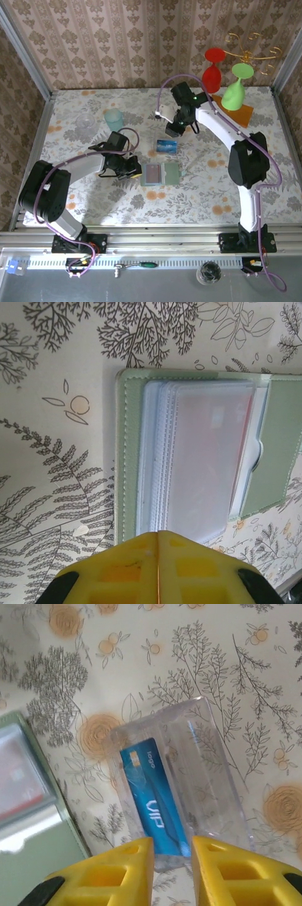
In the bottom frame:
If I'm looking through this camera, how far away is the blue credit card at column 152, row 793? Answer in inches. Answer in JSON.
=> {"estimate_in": 7.0}
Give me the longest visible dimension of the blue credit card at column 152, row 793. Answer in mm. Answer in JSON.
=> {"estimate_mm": 84}
